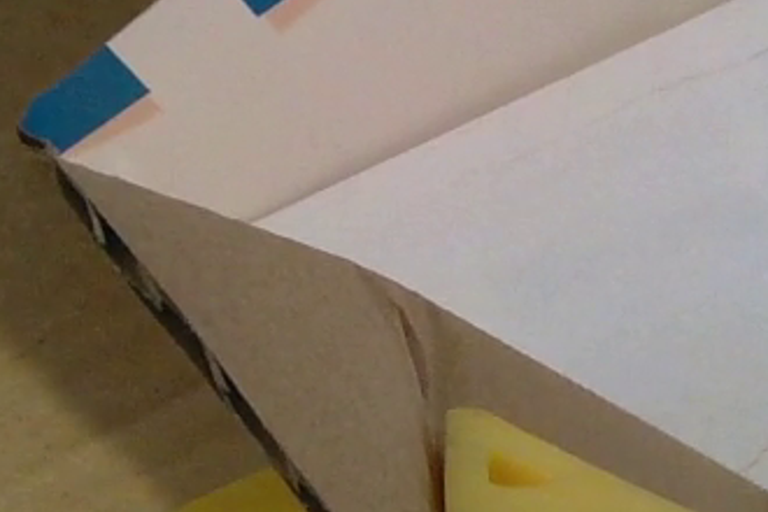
Q1. How much do I need to move up or down, in my own frame, to center the gripper on the bare cardboard located at (331, 361)? Tell me briefly.
A1. Jog 0.024 meters up.

Q2. Which way is the bare cardboard located at (331, 361) from the fingertips, left or right, and how far? Tell me briefly.
A2. Should be 0.009 meters to the left.

